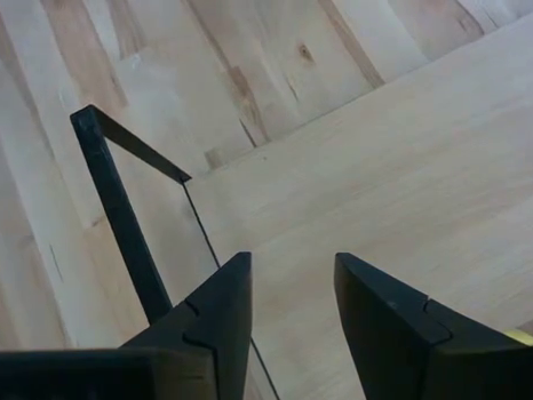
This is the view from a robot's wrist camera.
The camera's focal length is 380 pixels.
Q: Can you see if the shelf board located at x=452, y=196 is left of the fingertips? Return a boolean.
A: false
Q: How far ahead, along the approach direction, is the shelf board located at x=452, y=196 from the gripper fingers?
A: 162 mm
